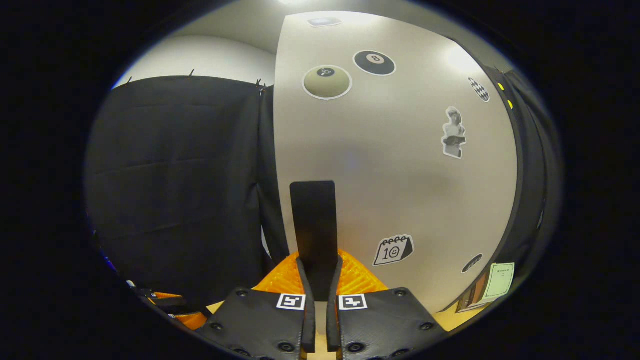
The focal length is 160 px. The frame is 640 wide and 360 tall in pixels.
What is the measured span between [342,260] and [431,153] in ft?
0.406

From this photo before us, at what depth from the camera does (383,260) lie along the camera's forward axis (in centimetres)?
13.2

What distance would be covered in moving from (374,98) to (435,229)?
5.81 inches

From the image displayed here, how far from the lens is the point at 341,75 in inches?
4.69

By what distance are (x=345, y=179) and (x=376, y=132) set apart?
0.171 feet

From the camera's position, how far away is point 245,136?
0.477 m

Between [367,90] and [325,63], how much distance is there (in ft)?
0.197

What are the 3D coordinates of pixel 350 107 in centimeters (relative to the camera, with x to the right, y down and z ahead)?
(2.6, -7.5, 12.2)

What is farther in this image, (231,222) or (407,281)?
(231,222)

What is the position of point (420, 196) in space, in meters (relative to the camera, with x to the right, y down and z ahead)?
(0.086, 0.013, 0.118)

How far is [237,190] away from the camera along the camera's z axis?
0.471 m

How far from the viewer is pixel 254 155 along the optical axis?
49.8 cm

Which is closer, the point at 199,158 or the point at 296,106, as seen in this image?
the point at 296,106

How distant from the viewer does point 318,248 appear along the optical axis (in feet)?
0.348

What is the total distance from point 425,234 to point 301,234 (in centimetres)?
11.4

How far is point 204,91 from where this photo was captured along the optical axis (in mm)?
343

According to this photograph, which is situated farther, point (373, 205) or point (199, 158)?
point (199, 158)

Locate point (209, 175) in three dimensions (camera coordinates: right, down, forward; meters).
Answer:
(-0.353, -0.030, 0.419)

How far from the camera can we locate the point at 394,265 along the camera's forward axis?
13.0 cm

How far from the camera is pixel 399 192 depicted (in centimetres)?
12.2

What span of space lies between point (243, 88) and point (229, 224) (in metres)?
0.549
